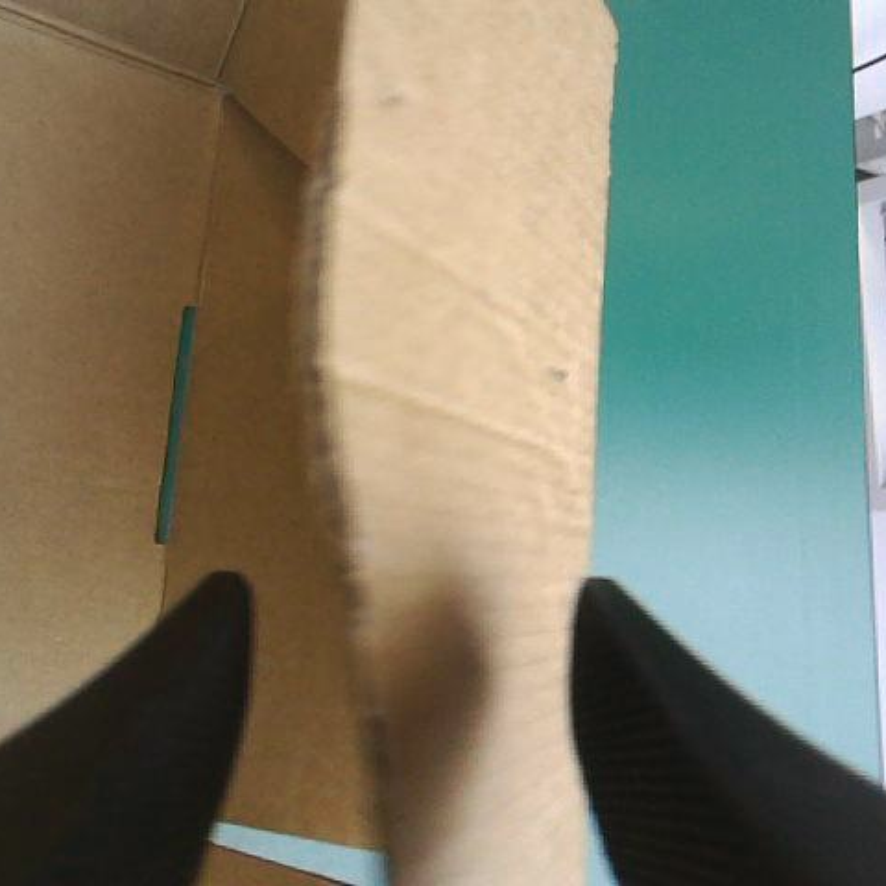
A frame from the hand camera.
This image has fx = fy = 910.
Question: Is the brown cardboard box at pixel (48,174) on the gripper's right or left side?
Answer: Left

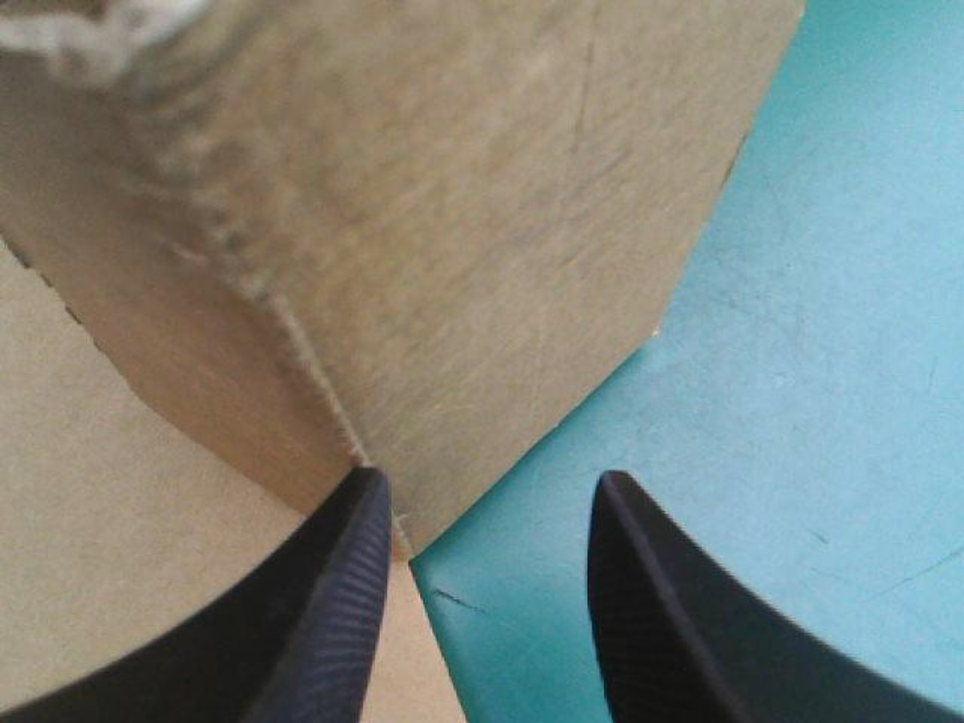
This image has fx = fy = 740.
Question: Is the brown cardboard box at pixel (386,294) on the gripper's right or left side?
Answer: Left

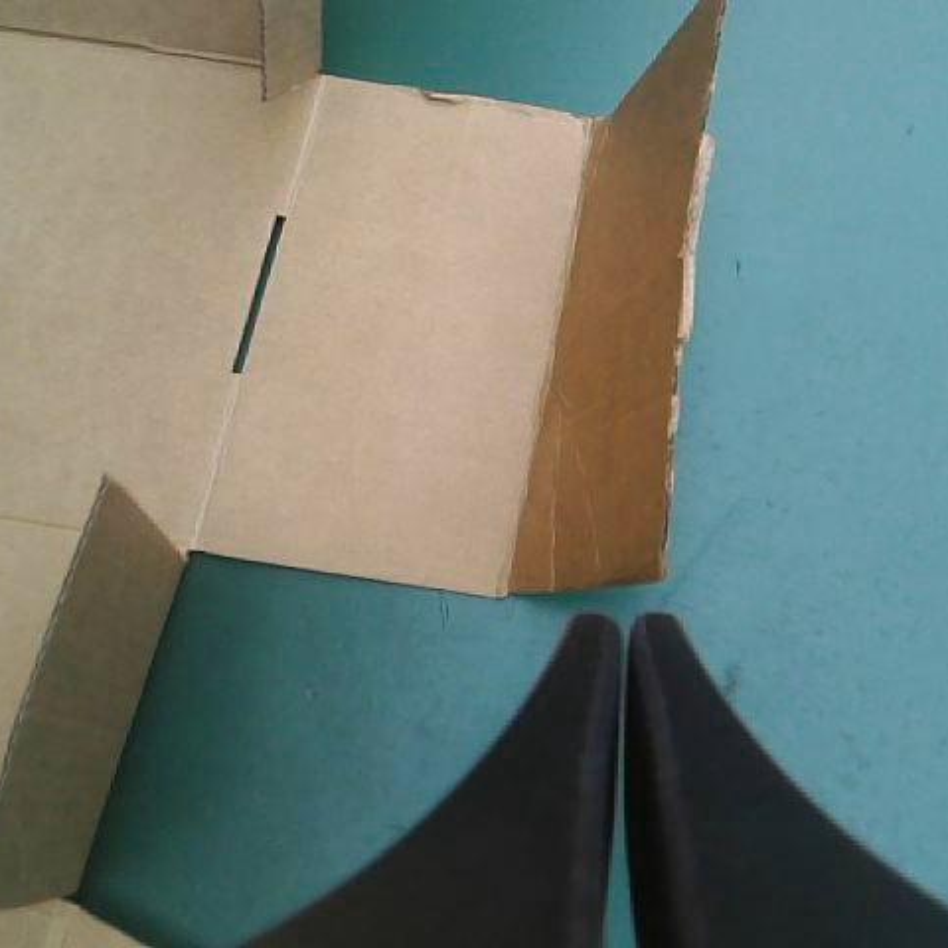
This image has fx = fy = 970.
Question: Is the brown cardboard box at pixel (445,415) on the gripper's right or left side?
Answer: Left

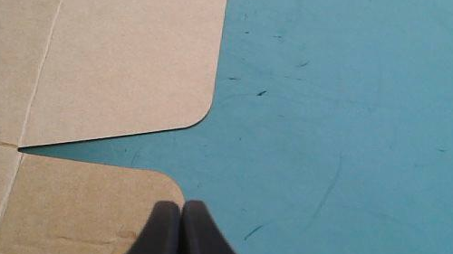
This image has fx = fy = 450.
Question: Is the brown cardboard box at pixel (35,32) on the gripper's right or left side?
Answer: Left

